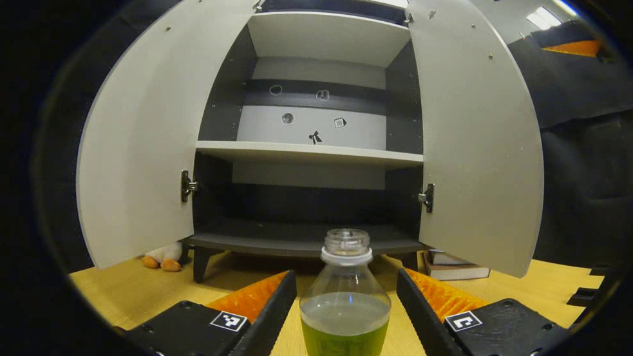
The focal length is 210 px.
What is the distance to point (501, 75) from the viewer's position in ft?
0.517

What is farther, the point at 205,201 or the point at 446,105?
the point at 205,201

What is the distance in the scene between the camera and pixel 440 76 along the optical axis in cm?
30.7

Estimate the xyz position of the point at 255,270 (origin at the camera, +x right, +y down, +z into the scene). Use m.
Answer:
(-0.164, 0.261, 0.470)

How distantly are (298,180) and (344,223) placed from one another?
199 mm

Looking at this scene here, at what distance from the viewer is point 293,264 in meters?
0.517

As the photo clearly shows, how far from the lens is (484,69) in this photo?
0.615ft

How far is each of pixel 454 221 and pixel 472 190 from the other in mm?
70

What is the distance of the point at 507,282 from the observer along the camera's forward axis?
28.5 cm

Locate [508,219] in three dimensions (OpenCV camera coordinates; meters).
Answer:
(0.229, 0.057, 0.167)

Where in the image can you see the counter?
(131, 288)

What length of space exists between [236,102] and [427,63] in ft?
1.684

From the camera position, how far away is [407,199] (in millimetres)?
456

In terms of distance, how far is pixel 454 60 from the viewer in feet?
0.831

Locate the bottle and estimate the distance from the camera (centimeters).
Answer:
(345,321), 9.9 centimeters

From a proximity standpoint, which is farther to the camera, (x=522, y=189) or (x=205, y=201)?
(x=205, y=201)

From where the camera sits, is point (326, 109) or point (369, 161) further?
point (326, 109)

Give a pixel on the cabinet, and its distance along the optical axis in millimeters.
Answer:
(324,107), 630 millimeters

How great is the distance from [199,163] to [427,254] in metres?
0.575

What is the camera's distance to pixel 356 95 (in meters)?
0.636
